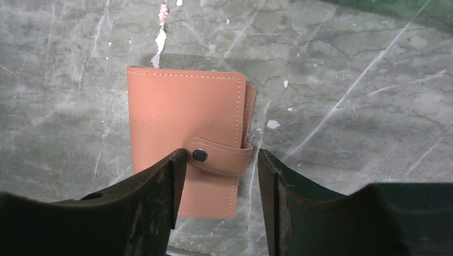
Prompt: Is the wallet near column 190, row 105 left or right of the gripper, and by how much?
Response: Maybe 1.8 centimeters to the left.

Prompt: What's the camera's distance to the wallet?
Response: The camera is 14.1 centimeters from the wallet.

